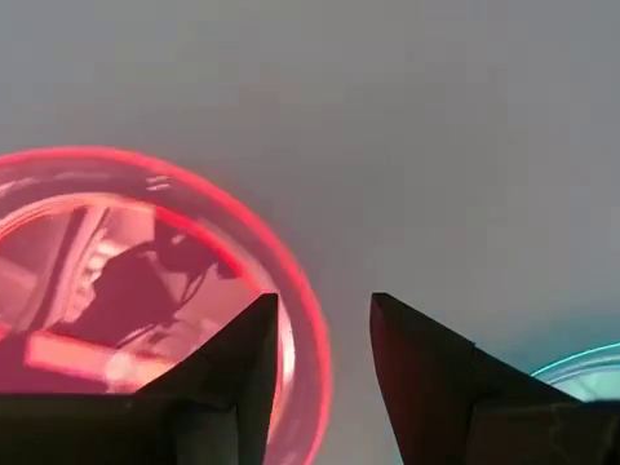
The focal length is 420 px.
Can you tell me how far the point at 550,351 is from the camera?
0.158 metres

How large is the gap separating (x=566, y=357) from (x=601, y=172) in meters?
0.068

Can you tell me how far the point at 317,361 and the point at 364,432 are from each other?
38 millimetres

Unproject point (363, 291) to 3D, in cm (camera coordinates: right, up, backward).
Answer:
(1.8, -2.0, -14.6)

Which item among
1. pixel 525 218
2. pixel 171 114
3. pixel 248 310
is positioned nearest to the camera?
pixel 248 310

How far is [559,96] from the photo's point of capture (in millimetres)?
135

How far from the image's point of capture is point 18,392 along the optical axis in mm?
134

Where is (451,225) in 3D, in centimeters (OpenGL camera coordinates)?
(4.7, 0.2, -14.3)

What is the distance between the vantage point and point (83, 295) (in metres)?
0.132

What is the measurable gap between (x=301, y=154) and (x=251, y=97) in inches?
0.90

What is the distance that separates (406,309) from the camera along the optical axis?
0.315 ft

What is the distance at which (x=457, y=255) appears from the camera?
0.146 metres

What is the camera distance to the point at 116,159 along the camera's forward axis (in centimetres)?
12.5

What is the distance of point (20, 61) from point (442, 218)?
138mm

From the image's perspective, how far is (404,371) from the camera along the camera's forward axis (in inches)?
3.28

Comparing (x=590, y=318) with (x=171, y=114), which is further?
(x=590, y=318)

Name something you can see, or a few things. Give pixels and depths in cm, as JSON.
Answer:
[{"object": "small translucent pink plate", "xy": [61, 310], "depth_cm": 13.2}]

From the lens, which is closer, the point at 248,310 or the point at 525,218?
the point at 248,310
